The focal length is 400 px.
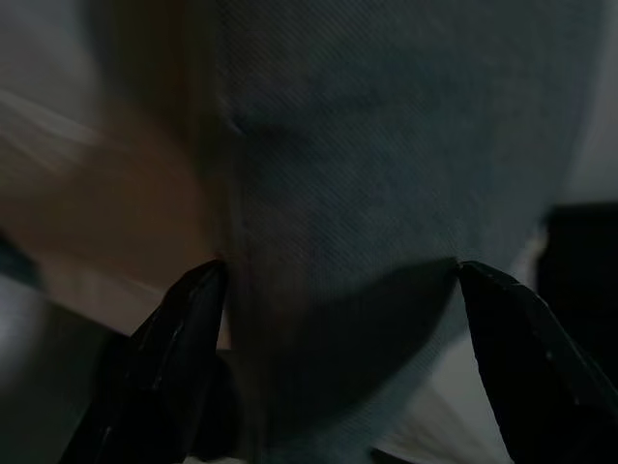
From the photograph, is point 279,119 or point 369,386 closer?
point 279,119

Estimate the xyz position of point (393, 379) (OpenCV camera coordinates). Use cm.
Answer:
(2.2, 3.9, 10.5)

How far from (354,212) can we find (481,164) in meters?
0.047

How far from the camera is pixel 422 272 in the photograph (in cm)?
10.0

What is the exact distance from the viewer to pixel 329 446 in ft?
0.336

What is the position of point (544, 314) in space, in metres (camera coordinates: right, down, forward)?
(0.045, 0.016, 0.075)

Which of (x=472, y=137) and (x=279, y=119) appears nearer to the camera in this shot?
(x=279, y=119)

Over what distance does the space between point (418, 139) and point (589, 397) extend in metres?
0.058

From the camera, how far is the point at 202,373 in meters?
0.080

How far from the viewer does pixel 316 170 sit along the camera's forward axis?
7.6 cm

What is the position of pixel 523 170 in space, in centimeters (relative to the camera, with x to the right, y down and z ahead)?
(6.9, -2.0, 12.6)

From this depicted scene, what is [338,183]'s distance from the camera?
7.9 centimetres

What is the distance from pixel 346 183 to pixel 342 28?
28 mm

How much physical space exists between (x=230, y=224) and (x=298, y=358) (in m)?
0.035

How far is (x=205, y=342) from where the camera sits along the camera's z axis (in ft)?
0.291

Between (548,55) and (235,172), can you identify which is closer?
(235,172)

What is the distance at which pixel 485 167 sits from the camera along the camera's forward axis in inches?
4.28

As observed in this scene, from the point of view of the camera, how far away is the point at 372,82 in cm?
7.8

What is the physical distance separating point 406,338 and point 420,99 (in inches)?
2.34

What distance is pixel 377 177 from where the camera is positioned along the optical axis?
8.4 cm

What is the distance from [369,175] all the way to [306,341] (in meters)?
0.040
